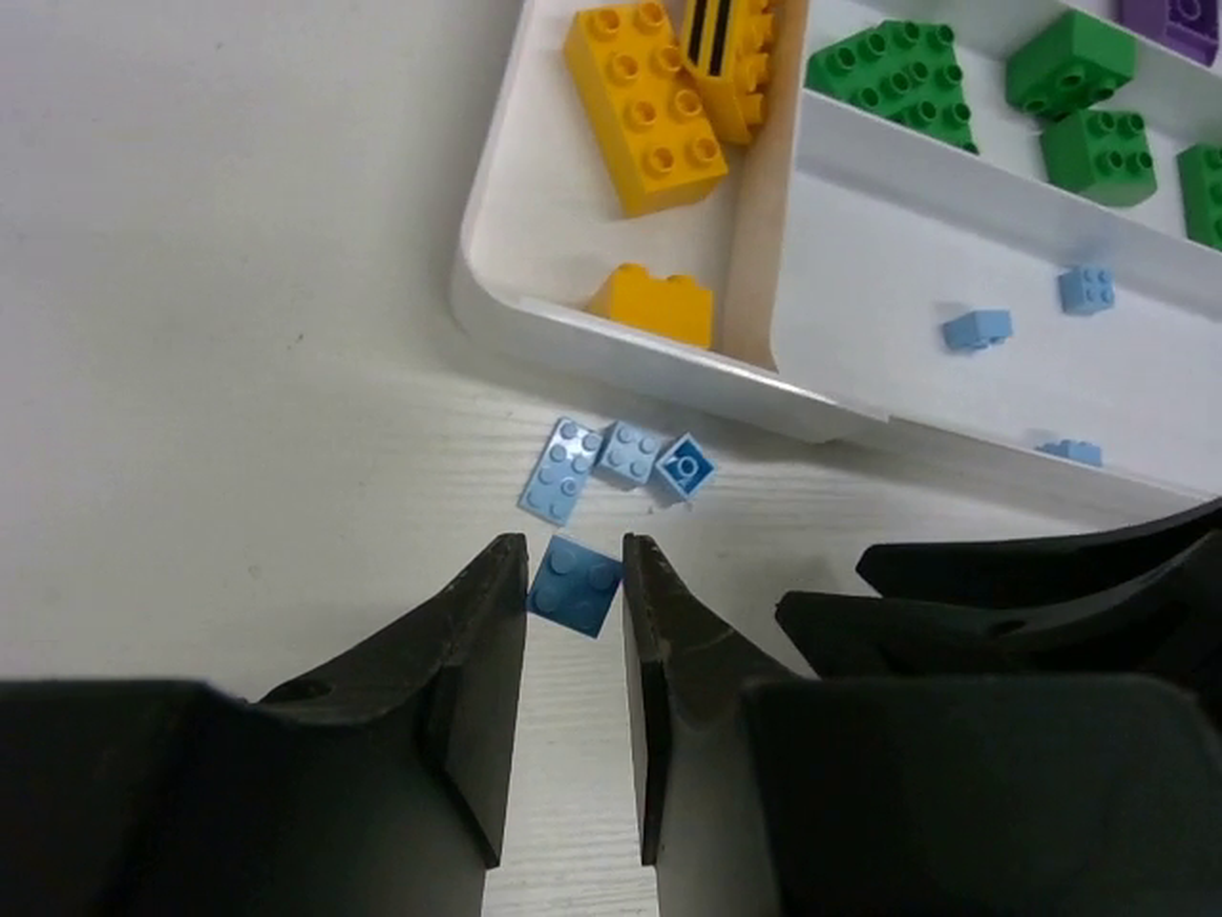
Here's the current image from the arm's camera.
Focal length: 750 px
Prompt: Suppose the blue lego near (1089,291) is moved to where the blue one-stud brick near (575,583) now sits. Which way does it go in the image, right or left?
Response: left

Prompt: After a 90-degree counterclockwise rotation of the image, is the blue one-stud brick near (575,583) positioned above or below the blue lego near (1089,291)?
Response: below

Prompt: Which way should I slide the picture under the crop box to centre the shallow white divided plastic tray near (854,230), left or right?
Response: left

